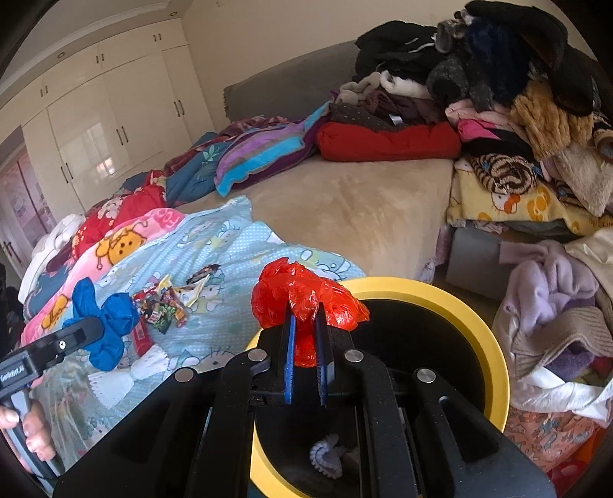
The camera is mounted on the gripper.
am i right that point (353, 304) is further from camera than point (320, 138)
no
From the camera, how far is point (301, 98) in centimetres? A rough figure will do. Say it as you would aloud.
one hundred thirty-nine centimetres
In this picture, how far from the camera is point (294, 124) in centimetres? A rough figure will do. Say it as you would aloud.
ninety centimetres
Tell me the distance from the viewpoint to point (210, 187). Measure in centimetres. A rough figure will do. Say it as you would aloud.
ninety-three centimetres
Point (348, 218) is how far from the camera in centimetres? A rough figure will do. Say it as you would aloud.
forty-six centimetres
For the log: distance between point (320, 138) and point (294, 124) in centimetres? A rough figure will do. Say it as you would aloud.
twenty-two centimetres
